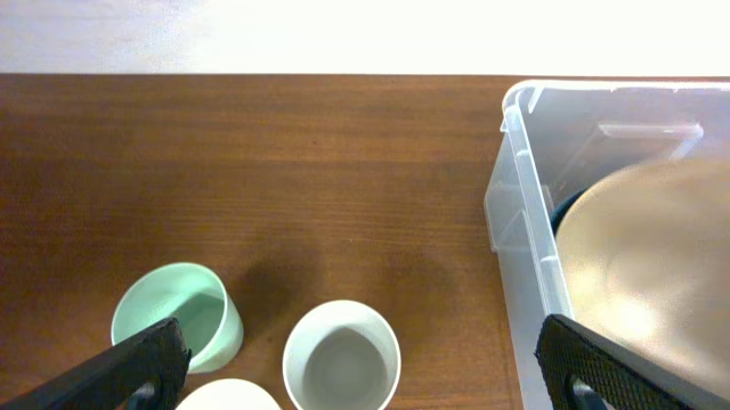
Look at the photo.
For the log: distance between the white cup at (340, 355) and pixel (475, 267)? ~15.2 centimetres
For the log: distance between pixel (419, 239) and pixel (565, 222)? ~13.5 centimetres
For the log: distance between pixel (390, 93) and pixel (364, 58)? ~6.0 centimetres
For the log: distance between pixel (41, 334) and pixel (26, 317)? ~2.6 centimetres
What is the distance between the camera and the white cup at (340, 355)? ~31.7 centimetres
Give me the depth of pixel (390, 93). ~48.5 centimetres
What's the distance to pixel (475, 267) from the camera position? ~36.0 centimetres
